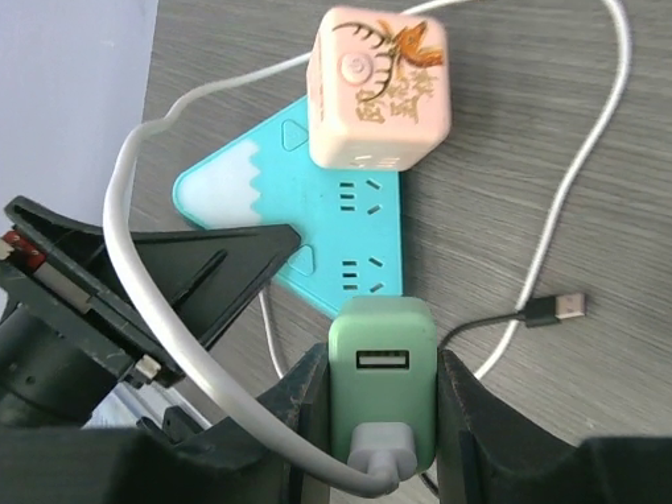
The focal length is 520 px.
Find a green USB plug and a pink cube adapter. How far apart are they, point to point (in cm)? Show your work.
Green USB plug: pixel (383, 384), depth ≈ 11.9 cm
Pink cube adapter: pixel (375, 90), depth ≈ 21.7 cm
Gap in the image plane ≈ 10.7 cm
Depth gap = 21.7 - 11.9 = 9.8 cm
Straight-line distance = √(gap in the image plane² + depth gap²) = √(10.7² + 9.8²) = 14.5 cm
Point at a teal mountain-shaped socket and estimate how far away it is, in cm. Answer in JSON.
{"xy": [326, 218], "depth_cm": 26.8}
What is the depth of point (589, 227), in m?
0.240
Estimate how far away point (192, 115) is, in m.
0.432
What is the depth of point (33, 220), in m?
0.217
